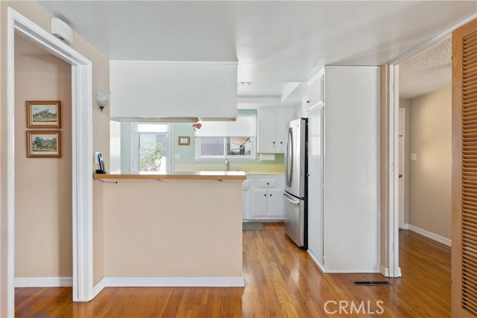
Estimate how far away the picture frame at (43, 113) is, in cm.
255.3
